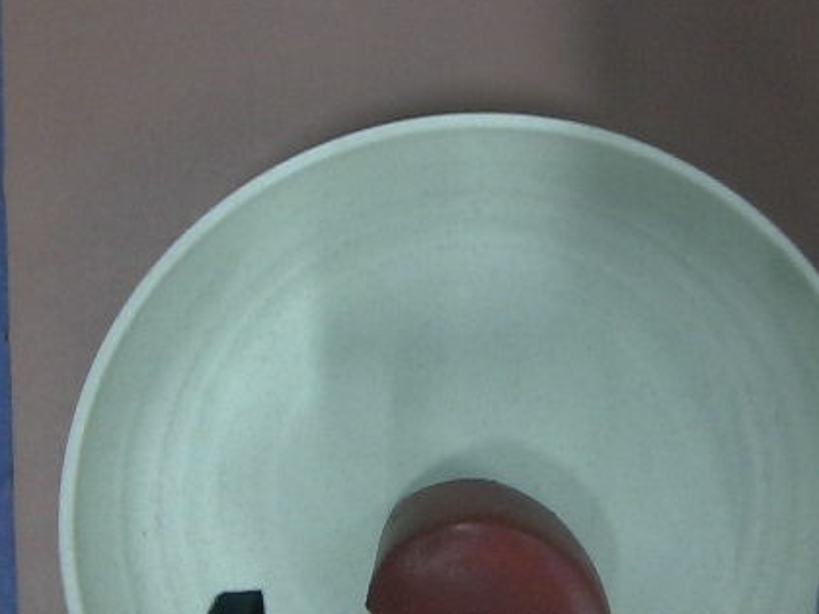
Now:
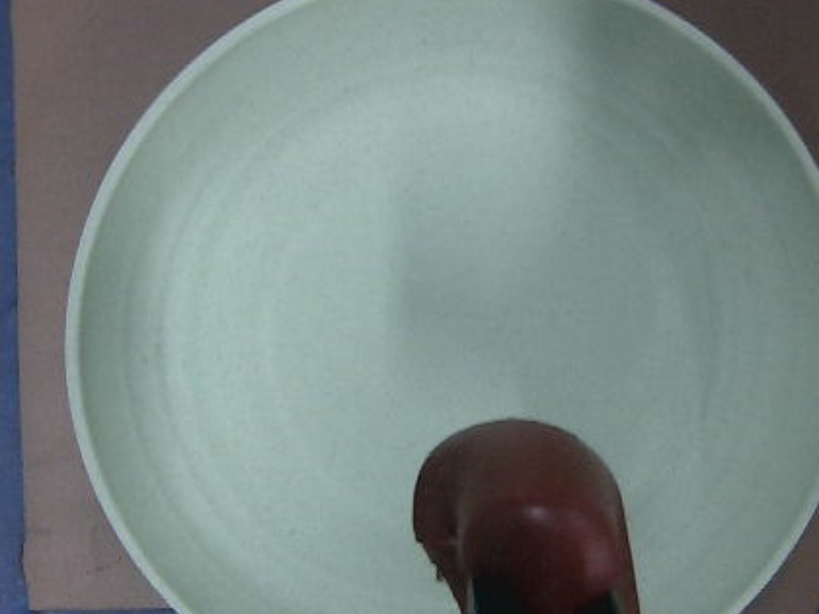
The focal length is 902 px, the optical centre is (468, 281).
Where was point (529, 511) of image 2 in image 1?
moved
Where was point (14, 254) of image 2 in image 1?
[10, 423]
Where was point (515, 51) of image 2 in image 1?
[521, 198]
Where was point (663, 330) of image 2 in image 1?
[690, 479]
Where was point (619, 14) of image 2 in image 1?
[626, 161]
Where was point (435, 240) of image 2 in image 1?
[445, 393]
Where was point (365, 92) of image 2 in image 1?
[367, 245]
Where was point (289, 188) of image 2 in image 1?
[291, 346]
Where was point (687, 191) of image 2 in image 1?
[707, 334]
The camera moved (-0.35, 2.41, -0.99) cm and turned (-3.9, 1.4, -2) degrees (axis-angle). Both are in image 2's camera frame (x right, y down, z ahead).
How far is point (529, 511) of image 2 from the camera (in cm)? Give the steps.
In image 1: it moved, so can't triangulate
Depth ≈ 15.2 cm
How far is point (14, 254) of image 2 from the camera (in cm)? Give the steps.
In image 1: (10, 423)
Lens distortion: small
Corrected for the turn = (10, 423) rotated by (3.9, -1.4, 2) degrees = (-18, 346)
Parallax in y = 346 − 254 = 92 px
Pixels from centre = 346 − 281 = 65 px
Depth = (focal length × move down − pixels from centre × move ahead) ÷ parallax = (902 × 2.41 − 65 × (-0.99)) ÷ 92 = (2173.82 − (-64.35)) ÷ 92 = 2238.17 ÷ 92 = 24.3 cm
